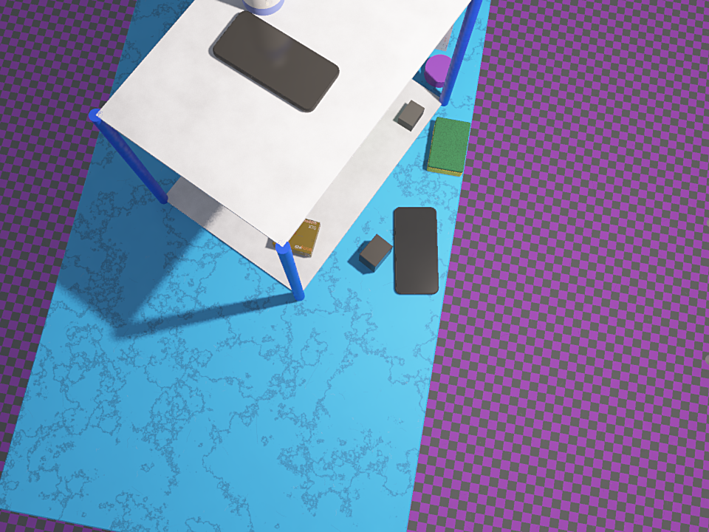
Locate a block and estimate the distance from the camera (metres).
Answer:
[375,253], 1.083 metres

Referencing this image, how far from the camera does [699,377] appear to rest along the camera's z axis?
182.2 centimetres

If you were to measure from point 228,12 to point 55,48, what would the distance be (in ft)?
4.508

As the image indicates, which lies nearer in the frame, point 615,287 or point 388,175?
point 388,175

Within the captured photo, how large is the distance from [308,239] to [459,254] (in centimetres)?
86.0

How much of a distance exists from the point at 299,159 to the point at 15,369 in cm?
133.3

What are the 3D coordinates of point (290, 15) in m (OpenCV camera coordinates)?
(-0.079, -0.312, 0.860)

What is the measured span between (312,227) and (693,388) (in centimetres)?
125.1

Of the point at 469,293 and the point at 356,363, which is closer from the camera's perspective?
the point at 356,363

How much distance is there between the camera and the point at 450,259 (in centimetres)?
187.9

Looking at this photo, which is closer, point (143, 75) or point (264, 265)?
point (143, 75)

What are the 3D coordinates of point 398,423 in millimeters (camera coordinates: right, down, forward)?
(68, 243, 1071)

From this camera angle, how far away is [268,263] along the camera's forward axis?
111.6 centimetres

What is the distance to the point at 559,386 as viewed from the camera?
1810 millimetres

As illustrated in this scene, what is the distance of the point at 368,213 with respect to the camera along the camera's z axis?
45.00 inches

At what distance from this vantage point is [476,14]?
92.1 centimetres

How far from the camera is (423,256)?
3.676 feet

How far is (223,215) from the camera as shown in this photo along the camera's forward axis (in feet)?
3.715
